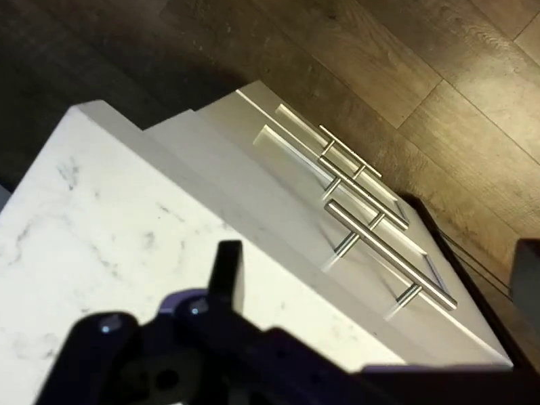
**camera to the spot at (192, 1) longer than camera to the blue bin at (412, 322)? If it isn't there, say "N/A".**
N/A

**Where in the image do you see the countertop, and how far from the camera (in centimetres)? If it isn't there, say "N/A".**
(122, 240), 29.9 centimetres

